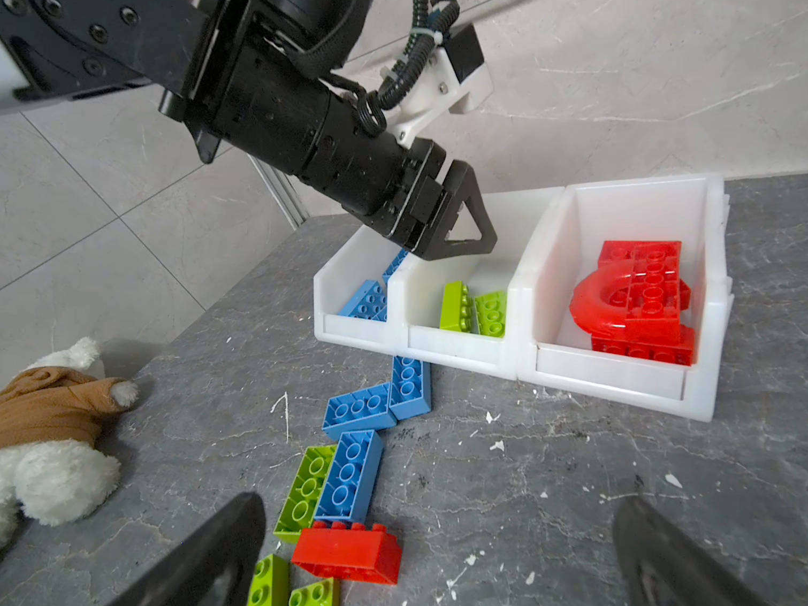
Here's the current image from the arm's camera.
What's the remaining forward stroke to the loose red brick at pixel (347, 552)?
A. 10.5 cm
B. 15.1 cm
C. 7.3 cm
C

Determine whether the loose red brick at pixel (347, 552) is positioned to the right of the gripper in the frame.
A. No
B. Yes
A

